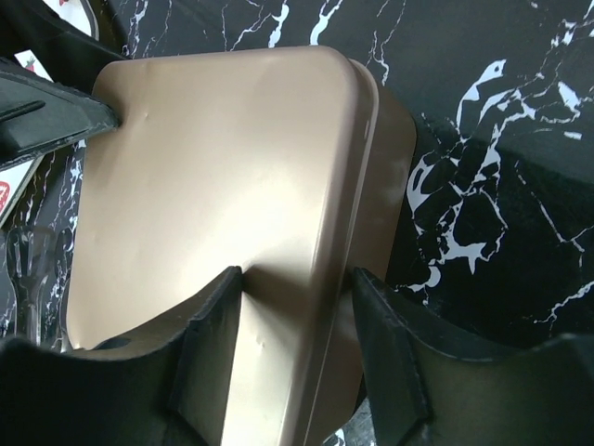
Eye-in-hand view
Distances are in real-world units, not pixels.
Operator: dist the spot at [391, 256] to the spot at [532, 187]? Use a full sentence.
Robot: The vector from the spot at [391, 256] to the spot at [532, 187] has a length of 70 millimetres.
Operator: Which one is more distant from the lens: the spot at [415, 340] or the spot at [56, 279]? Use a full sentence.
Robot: Measured from the camera, the farther of the spot at [415, 340] and the spot at [56, 279] is the spot at [56, 279].
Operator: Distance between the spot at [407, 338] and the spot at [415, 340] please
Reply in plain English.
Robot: Straight-line distance, the spot at [407, 338] to the spot at [415, 340]: 3 millimetres.
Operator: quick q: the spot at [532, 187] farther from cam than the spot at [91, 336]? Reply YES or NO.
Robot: NO
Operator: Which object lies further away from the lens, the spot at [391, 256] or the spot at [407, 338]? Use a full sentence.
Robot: Of the spot at [391, 256] and the spot at [407, 338], the more remote from the camera is the spot at [391, 256].
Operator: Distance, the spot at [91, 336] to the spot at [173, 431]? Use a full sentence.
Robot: The segment joining the spot at [91, 336] and the spot at [173, 431] has a length of 178 millimetres.
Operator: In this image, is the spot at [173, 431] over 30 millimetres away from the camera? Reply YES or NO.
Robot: YES
